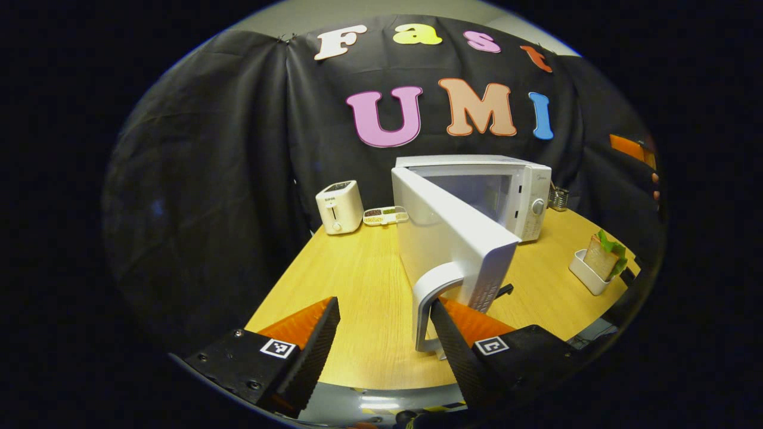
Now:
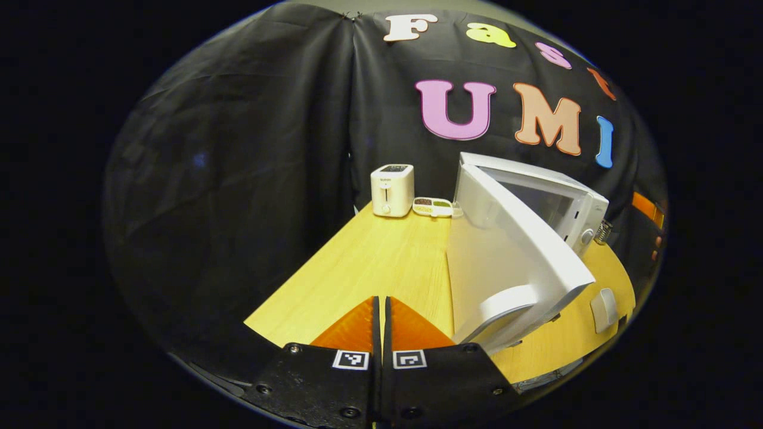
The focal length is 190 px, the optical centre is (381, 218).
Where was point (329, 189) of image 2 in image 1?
[281, 217]
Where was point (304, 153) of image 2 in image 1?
[250, 186]
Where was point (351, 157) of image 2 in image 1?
[297, 182]
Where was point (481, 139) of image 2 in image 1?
[416, 141]
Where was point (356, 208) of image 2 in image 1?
[312, 232]
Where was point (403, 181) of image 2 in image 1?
[347, 197]
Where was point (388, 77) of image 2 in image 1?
[319, 98]
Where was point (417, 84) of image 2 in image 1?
[348, 100]
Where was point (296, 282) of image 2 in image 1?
[266, 309]
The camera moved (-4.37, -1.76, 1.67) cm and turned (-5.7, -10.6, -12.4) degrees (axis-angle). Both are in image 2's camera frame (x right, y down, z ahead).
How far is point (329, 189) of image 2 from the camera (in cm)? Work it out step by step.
Same point in image 1: (281, 217)
Lens distortion: too large to triangulate
Depth: about 72.3 cm
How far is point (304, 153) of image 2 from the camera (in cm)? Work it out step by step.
Same point in image 1: (250, 186)
Lens distortion: too large to triangulate
Depth: about 54.5 cm
